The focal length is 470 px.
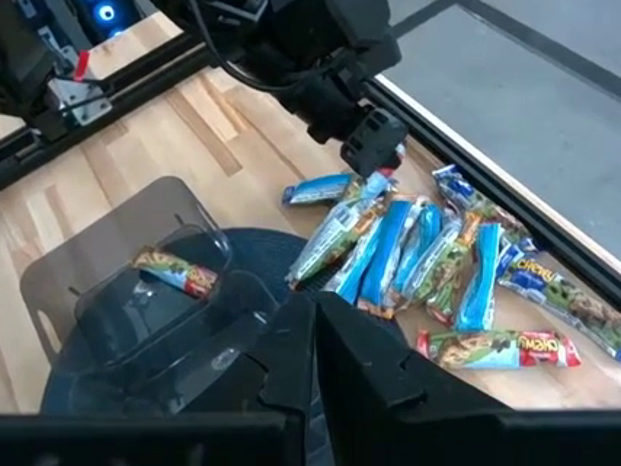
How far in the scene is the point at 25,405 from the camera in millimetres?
474

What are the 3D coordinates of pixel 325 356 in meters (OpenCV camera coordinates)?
(0.003, 0.024, 0.091)

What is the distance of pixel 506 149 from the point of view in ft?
5.131

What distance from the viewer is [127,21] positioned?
73.10 inches

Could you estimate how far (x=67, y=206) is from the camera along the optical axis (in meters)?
0.601

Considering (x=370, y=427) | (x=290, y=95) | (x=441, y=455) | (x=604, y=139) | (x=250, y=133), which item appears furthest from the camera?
(x=604, y=139)

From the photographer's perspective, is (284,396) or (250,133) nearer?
(284,396)

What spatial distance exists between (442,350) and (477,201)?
160mm

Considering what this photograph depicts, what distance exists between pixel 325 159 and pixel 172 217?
0.196 meters

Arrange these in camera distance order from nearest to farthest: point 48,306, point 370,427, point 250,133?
point 370,427 < point 48,306 < point 250,133

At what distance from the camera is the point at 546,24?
1.830 m

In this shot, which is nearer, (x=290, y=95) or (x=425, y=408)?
(x=425, y=408)

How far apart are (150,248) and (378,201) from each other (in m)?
0.254

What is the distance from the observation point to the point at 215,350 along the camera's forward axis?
473 mm

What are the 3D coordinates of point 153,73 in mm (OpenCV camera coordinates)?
(-235, -237, 692)

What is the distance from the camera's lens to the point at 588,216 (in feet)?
4.633

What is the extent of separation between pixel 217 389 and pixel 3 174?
2.287 ft

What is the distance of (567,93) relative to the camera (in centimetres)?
165.0

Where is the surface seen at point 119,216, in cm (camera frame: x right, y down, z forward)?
(-20.4, -1.8, 49.4)

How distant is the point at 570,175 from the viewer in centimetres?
149.0

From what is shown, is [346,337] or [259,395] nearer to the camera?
[259,395]

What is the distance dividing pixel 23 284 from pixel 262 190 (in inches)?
10.94

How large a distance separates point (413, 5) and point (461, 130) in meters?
0.704
